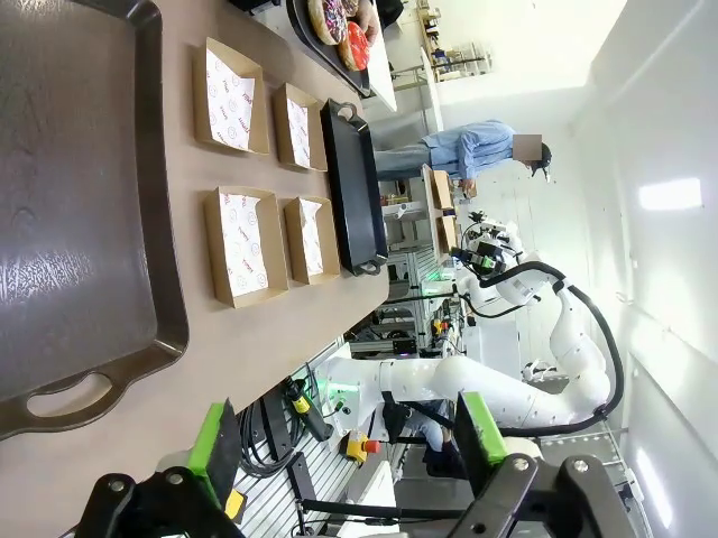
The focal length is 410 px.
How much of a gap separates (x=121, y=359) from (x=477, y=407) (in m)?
0.321

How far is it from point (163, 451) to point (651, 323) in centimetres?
335.3

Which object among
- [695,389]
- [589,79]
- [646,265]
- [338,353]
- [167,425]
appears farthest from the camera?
[589,79]

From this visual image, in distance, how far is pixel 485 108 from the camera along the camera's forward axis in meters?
3.803

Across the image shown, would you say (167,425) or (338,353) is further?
(338,353)

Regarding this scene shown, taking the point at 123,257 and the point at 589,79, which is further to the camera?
the point at 589,79

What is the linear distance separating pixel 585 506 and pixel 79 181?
39.1 cm

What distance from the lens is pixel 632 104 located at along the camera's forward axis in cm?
241.9

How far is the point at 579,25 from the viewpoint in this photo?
10.139 ft

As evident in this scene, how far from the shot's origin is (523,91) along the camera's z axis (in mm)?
3563

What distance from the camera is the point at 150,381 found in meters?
0.353

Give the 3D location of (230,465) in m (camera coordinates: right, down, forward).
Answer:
(-0.040, 0.059, 0.113)

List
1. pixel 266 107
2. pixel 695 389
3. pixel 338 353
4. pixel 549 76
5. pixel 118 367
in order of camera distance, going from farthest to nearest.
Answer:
pixel 549 76 > pixel 695 389 > pixel 338 353 > pixel 266 107 > pixel 118 367

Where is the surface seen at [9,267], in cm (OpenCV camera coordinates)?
(-25.8, -0.5, 22.1)

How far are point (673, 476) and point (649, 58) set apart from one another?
292.4 centimetres

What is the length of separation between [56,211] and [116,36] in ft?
0.669

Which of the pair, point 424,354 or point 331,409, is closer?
point 331,409

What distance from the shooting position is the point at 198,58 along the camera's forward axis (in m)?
0.450

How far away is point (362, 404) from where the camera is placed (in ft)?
3.385

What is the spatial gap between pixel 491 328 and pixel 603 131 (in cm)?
221.4

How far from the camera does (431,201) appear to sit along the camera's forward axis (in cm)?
226.3

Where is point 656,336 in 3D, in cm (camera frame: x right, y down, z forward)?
(227.6, 47.6, 248.5)

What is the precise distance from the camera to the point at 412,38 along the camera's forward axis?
144.80 inches
